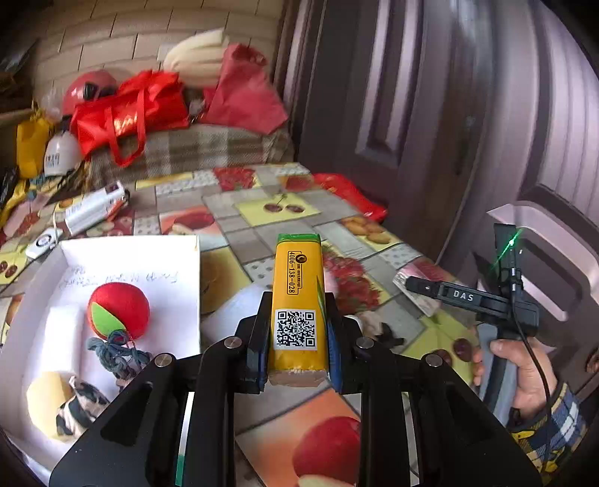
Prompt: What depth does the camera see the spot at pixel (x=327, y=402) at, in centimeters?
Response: ~18 centimeters

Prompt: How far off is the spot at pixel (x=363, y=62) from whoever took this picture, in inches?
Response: ~27 inches

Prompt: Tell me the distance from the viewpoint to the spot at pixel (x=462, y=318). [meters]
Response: ~0.28 meters

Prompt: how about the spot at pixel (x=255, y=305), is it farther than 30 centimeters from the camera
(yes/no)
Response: no

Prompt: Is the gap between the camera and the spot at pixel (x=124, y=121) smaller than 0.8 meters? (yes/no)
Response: yes

